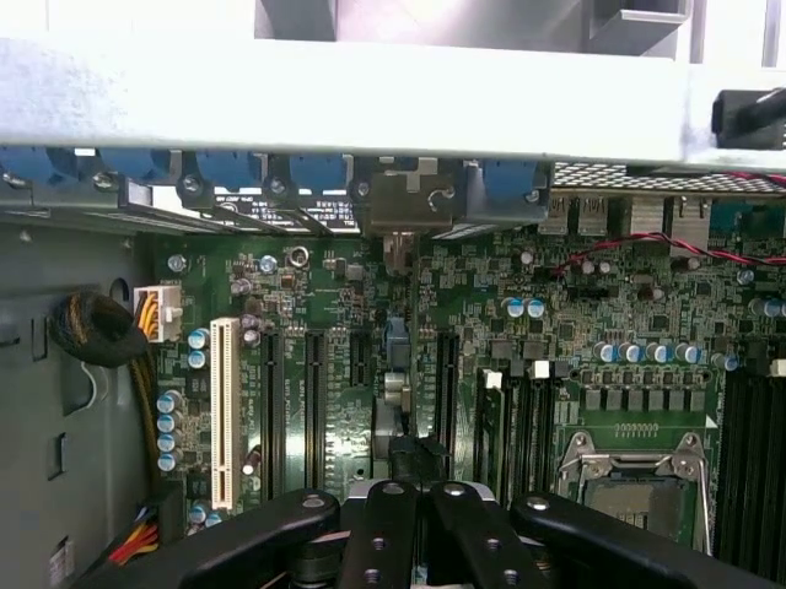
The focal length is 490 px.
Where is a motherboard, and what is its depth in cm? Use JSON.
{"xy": [563, 374], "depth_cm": 21.5}
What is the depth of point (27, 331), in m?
0.151
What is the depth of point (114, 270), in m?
0.201
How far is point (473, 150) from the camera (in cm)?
7.5
